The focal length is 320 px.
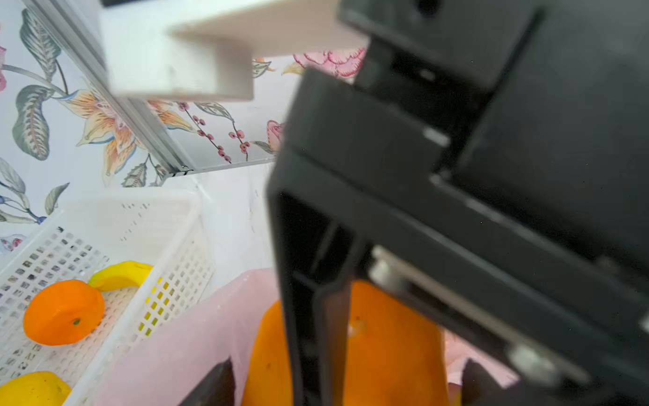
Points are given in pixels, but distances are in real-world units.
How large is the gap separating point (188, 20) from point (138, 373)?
0.19 meters

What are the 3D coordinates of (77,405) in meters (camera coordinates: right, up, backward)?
(-0.191, -0.148, -0.262)

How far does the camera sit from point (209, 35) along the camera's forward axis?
0.07 metres

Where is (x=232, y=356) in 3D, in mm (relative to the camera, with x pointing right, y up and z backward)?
(-59, -95, -213)

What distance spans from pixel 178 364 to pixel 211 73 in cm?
18.2

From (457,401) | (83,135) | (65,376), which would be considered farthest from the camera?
(83,135)

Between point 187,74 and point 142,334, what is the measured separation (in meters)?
0.33

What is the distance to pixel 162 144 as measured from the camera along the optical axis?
0.68 metres

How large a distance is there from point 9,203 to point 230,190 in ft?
0.95

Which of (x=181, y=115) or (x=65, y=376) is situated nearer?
(x=65, y=376)

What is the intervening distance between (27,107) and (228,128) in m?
0.29

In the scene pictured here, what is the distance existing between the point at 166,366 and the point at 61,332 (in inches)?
12.41

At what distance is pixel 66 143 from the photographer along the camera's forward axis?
1.791 ft

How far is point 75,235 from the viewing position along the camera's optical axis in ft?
1.58

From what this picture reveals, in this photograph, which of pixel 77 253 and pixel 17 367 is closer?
pixel 17 367

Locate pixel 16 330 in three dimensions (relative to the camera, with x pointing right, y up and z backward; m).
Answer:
(-0.381, -0.148, -0.423)

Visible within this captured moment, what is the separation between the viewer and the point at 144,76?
70mm

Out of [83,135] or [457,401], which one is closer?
[457,401]

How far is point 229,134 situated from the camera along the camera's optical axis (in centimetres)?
64.6

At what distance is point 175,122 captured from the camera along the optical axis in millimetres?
653

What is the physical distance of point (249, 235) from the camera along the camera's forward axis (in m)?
0.47

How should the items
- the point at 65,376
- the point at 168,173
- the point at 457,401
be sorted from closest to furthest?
the point at 457,401 < the point at 65,376 < the point at 168,173

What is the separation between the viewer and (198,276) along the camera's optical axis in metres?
0.40
